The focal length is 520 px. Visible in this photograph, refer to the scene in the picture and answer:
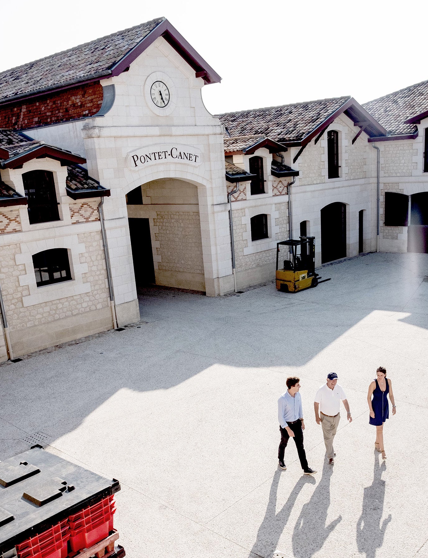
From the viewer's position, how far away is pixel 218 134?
18508 mm

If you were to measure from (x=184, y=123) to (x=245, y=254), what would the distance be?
552 cm

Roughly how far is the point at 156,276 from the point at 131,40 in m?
9.30

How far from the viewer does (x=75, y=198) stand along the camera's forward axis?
14408 mm

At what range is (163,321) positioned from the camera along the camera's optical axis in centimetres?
1679

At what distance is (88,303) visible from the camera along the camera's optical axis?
15.6 m

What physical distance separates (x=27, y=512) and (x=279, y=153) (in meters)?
19.1

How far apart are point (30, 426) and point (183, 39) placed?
12303mm

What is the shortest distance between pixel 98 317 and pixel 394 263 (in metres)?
14.1

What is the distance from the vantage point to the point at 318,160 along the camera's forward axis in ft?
76.0

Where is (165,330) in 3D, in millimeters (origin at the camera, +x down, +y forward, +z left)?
(1564, 15863, 1464)

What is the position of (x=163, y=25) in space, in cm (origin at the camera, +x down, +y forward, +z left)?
(-766, 1584, 153)

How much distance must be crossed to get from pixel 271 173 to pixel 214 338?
857 centimetres

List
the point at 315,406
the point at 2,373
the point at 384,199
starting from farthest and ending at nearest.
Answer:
the point at 384,199 > the point at 2,373 > the point at 315,406

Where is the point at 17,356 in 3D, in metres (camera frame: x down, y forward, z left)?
(2.08, 14.16, 5.31)

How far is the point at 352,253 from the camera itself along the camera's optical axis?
25802 mm

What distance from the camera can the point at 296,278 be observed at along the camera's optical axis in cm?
1918

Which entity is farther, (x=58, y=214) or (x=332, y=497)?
(x=58, y=214)

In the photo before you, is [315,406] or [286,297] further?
[286,297]

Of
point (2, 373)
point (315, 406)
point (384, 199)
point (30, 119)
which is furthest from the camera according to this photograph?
point (384, 199)

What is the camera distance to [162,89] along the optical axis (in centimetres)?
1668

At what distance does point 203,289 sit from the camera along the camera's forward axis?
20064mm

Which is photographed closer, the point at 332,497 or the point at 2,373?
the point at 332,497
